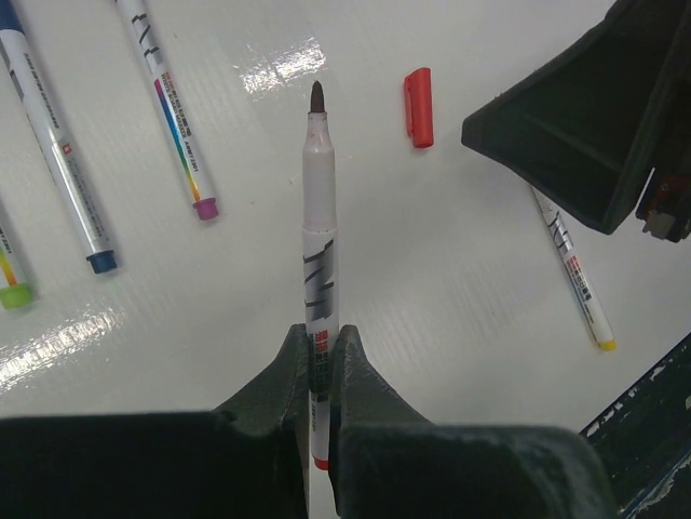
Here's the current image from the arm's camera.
**Question:** distance from camera to the spot at (601, 38)?
**Answer:** Around 12.4 centimetres.

**Question:** So how far away from us is the spot at (208, 300) in this picture?
**Answer:** 19.1 centimetres or so.

**Question:** What's the range from the camera to the spot at (495, 36)?
**Answer:** Depth: 25.3 centimetres.

**Question:** Tell me how far into the scene the spot at (195, 302) sits, measured from the camera.
**Answer:** 18.9 centimetres, roughly.

**Question:** what's the real distance the spot at (601, 38) to the spot at (495, 36)
**Answer:** Close to 14.9 centimetres.

**Question:** What is the distance between the camera and the spot at (517, 337)?
**Answer:** 24.9 centimetres, roughly.

**Question:** Which one is more in the foreground, the spot at (320, 191) or the spot at (610, 84)?
**Answer:** It looks like the spot at (320, 191) is nearer.

**Question:** Can you estimate how far the spot at (195, 302) is from the spot at (208, 300)?
**Answer:** About 0.6 centimetres.

